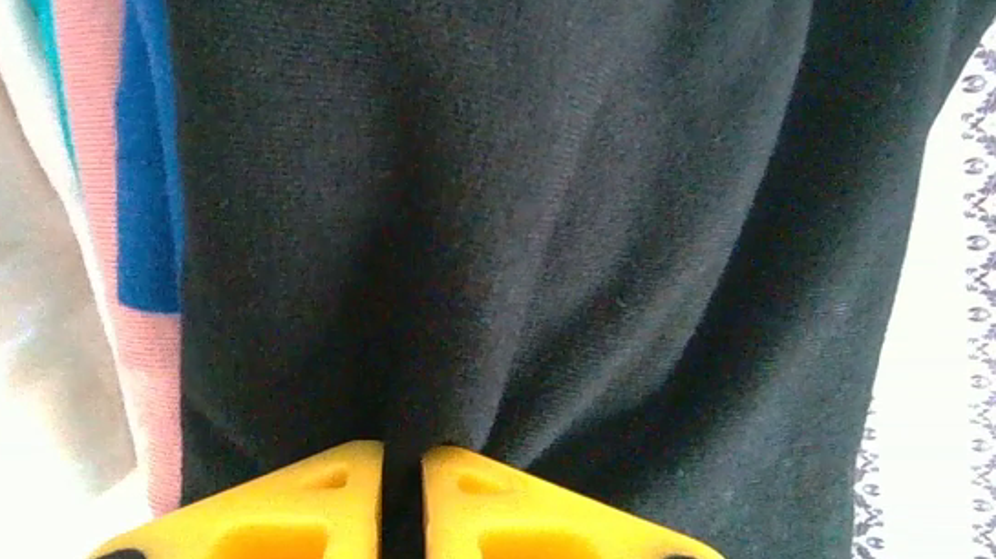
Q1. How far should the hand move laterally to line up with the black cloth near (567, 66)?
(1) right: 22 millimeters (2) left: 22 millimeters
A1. 1

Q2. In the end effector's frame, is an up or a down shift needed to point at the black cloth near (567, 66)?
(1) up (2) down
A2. 1

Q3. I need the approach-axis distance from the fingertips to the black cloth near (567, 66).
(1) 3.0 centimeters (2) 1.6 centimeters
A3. 1

